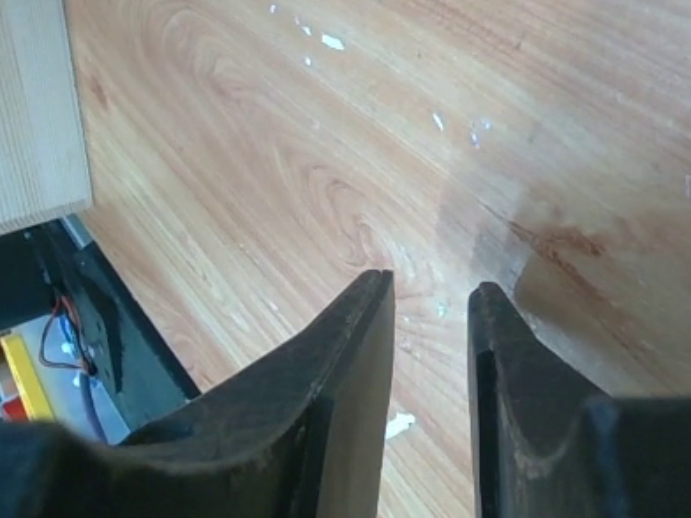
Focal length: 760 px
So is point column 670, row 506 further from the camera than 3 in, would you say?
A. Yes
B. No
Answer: B
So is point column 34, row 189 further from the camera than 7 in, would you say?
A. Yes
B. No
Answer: A
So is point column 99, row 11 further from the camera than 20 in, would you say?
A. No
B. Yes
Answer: A
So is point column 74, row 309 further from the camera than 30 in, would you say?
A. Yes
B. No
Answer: B
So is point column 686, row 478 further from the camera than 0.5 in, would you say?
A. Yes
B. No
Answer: A
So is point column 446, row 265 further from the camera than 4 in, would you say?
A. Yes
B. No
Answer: A
